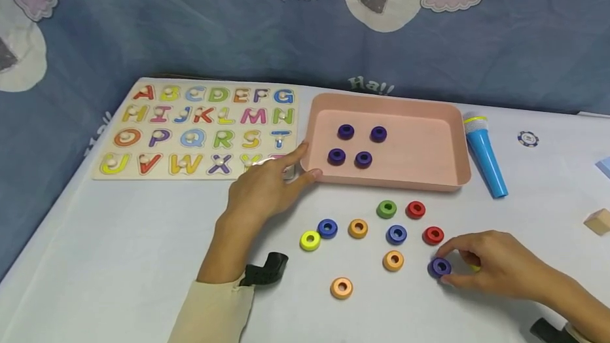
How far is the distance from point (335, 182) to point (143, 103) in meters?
0.374

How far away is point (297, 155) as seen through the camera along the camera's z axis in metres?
0.474

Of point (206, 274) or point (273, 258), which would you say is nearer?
point (206, 274)

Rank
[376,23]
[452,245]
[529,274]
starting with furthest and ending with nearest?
[376,23], [452,245], [529,274]

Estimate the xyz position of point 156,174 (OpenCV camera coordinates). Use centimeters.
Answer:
(-22.4, 0.4, 53.4)

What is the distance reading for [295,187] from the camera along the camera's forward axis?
1.466 ft

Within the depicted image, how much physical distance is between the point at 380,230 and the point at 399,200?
62 mm

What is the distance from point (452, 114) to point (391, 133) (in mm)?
134

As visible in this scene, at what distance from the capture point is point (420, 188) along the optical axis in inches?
19.74

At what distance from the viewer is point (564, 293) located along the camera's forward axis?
0.980ft

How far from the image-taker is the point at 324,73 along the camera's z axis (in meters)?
0.634

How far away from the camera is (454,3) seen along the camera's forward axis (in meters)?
0.455

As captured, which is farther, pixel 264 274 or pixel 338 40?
pixel 338 40

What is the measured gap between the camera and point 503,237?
351 mm

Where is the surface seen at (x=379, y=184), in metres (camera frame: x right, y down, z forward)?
(0.123, 0.025, 0.512)

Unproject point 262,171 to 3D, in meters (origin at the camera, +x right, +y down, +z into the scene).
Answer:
(-0.053, 0.000, 0.429)

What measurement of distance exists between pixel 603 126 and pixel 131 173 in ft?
2.793

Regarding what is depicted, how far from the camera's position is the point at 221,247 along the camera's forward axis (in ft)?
1.224

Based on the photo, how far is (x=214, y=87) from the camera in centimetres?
62.9

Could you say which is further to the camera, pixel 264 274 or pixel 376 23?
pixel 376 23

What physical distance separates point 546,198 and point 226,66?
64.8 centimetres

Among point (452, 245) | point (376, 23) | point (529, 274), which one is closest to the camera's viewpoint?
point (529, 274)

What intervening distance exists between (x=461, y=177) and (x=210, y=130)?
1.425ft
